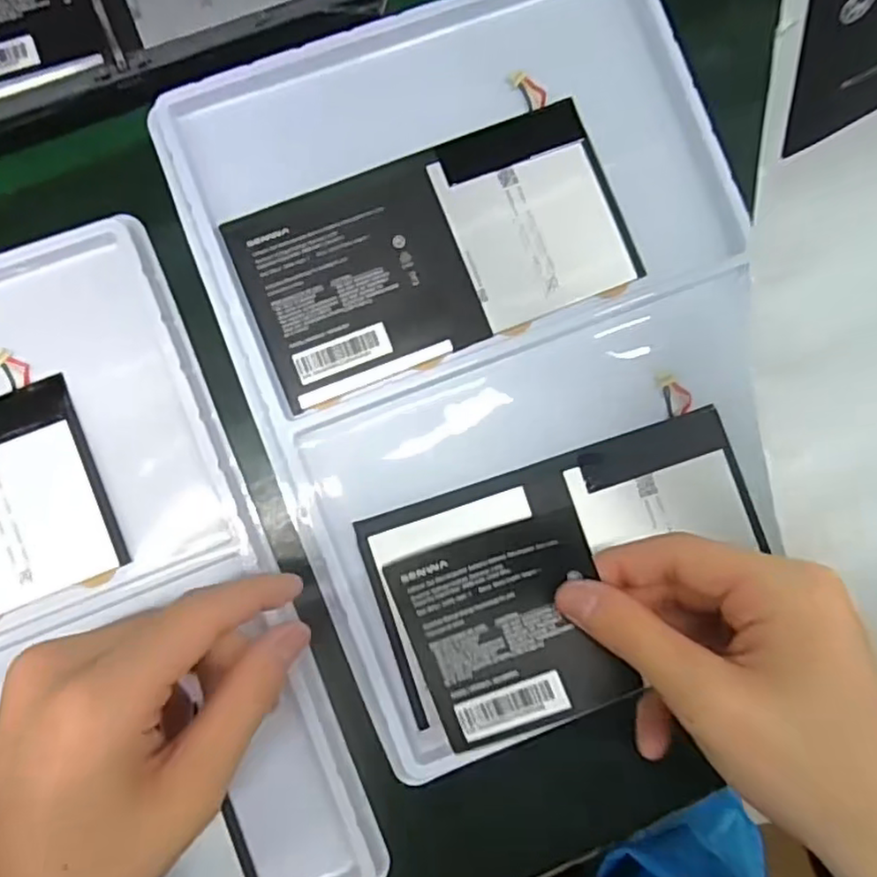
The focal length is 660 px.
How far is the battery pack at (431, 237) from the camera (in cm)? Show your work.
Endpoints: (254, 320), (608, 184)
Actual span ≈ 17.3 cm
Apparent span = sqrt((608 - 254)^2 + (320 - 184)^2) = 379 px
Depth = focal length * actual span / apparent span = 660 * 17.3 / 379 = 30.1 cm
